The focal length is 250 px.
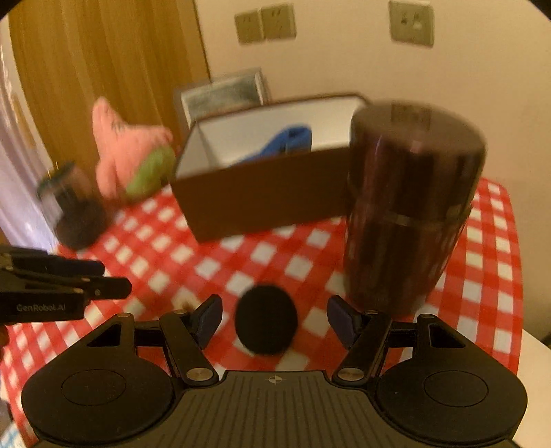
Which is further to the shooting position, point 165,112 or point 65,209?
point 165,112

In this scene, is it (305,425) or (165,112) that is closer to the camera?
(305,425)

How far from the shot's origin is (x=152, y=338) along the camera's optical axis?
0.271 ft

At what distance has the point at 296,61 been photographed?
1.626 ft

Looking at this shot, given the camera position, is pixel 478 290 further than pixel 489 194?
No

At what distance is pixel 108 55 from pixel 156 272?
0.511m

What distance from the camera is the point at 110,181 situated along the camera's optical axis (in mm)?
407

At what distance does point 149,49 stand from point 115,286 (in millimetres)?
612

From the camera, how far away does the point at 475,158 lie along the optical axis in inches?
4.66

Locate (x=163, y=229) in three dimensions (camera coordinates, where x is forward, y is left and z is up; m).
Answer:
(0.415, 0.188, 0.015)

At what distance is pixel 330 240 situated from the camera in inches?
13.53

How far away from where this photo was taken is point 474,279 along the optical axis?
253mm

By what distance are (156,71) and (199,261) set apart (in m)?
0.523

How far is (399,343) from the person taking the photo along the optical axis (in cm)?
8.5

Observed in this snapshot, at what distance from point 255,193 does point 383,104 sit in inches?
7.50

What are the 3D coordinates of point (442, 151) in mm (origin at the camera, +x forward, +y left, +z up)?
(118, -96, 49)

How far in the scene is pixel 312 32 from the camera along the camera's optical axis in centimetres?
42.2

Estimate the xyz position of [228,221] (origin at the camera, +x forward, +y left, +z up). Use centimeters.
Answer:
(34.8, 6.1, 2.2)

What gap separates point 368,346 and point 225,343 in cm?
22.5

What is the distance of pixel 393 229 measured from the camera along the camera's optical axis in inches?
6.62

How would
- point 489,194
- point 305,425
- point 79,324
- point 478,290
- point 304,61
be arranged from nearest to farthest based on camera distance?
point 305,425 → point 478,290 → point 79,324 → point 489,194 → point 304,61

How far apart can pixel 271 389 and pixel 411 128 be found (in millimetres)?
164

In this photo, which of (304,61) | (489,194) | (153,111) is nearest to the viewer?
(489,194)
